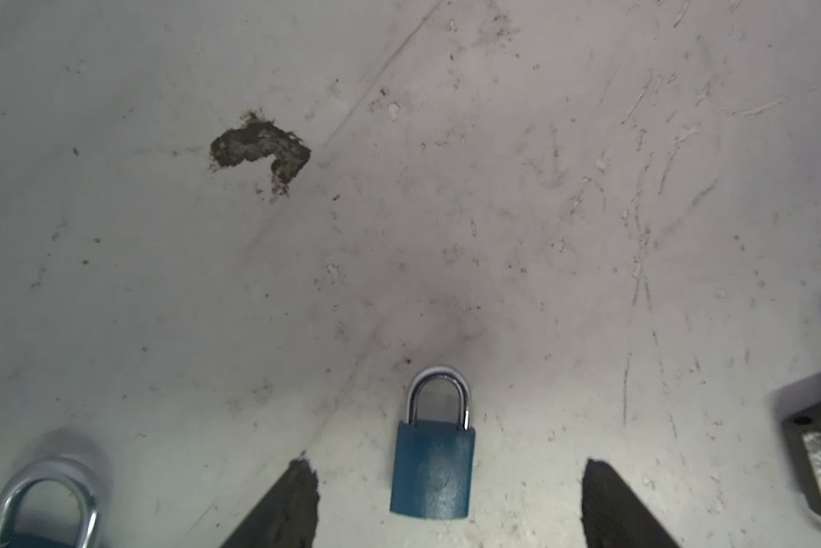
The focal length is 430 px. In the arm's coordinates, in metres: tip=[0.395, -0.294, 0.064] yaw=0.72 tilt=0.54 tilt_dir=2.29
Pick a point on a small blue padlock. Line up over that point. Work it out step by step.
Small blue padlock: at (433, 473)
Where the gripper would land: (450, 432)
Gap right in the image ≈ -0.004 m
Gap up in the image ≈ -0.011 m
Image right, in the arm's axes = (cos(yaw), sin(yaw)) = (cos(0.72), sin(0.72)) = (0.752, 0.659)
Image up, in the arm's axes = (-sin(yaw), cos(yaw)) = (-0.659, 0.752)
Move = gap right × image right + gap up × image up = -0.004 × (0.752, 0.659) + (-0.011) × (-0.659, 0.752) = (0.004, -0.011) m
Goal = tip + move = (0.395, -0.294) + (0.004, -0.011) = (0.399, -0.305) m
Length of the move = √(0.004² + (-0.011)²) = 0.012 m
Lined up before the move (within 0.02 m)? 0.012 < 0.02, so yes
